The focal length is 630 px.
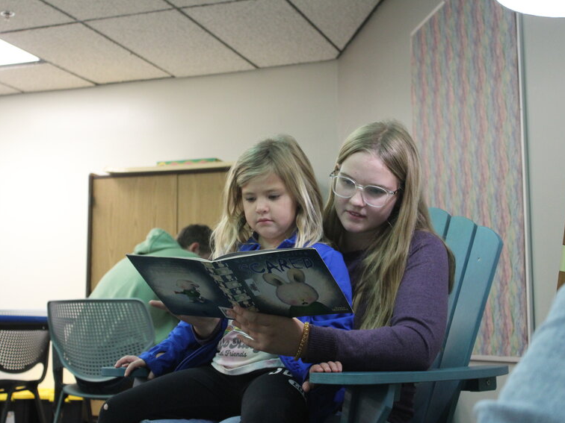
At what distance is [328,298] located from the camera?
3.59 feet

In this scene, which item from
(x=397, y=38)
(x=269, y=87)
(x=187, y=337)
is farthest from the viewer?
(x=269, y=87)

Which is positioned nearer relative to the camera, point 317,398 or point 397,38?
point 317,398

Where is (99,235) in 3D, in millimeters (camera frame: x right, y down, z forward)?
(-1395, 182, 4786)

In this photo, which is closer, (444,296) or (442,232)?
(444,296)

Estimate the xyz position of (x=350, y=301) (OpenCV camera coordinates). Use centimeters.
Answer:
(15, 20, 141)

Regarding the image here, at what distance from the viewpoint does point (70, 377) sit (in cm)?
512

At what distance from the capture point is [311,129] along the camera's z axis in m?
4.91

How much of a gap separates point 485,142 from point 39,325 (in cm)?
217

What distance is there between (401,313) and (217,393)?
491mm

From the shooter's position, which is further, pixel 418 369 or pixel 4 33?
pixel 4 33

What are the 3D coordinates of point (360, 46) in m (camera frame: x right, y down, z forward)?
(0.53, -1.13, 4.28)

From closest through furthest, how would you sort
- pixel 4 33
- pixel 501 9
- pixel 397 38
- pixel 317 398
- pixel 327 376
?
pixel 327 376, pixel 317 398, pixel 501 9, pixel 397 38, pixel 4 33

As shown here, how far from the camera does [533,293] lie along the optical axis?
7.23 feet

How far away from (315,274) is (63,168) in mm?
4856

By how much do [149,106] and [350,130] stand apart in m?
1.86

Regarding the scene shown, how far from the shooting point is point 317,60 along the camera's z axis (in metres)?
4.87

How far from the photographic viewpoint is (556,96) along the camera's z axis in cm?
211

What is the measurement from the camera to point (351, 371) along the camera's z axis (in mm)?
1243

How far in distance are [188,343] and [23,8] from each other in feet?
10.1

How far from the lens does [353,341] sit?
1.22 m

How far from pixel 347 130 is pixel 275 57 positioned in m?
0.82

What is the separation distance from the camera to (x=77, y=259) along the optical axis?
528cm
